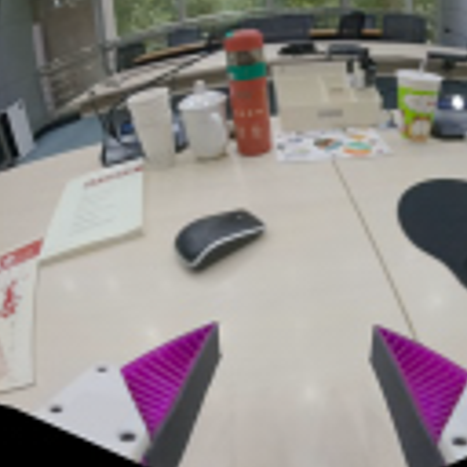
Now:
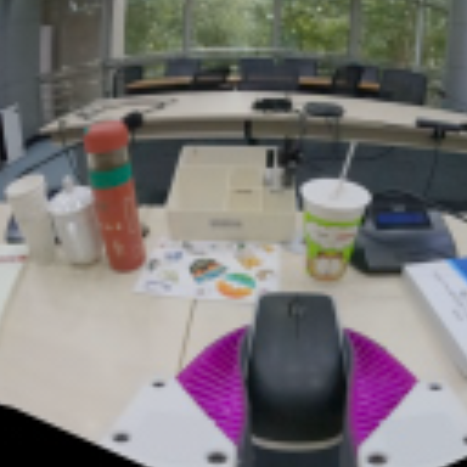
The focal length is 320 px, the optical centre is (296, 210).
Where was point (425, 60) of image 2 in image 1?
[415, 5]
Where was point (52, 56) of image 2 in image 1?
[45, 51]
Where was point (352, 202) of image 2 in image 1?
[433, 77]
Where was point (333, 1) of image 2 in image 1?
out of view
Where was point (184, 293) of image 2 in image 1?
[321, 158]
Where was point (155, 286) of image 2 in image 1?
[294, 157]
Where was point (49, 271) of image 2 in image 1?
[176, 171]
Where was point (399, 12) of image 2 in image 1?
out of view
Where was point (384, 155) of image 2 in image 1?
hidden
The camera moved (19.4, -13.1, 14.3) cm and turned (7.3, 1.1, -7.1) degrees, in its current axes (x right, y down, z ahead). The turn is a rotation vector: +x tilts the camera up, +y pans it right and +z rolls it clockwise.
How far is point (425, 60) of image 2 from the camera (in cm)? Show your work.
In image 1: (415, 5)
Lens distortion: too large to triangulate
Estimated depth ≈ 507.3 cm
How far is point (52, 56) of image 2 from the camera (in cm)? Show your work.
In image 1: (45, 51)
Lens distortion: too large to triangulate
Estimated depth ≈ 379.0 cm
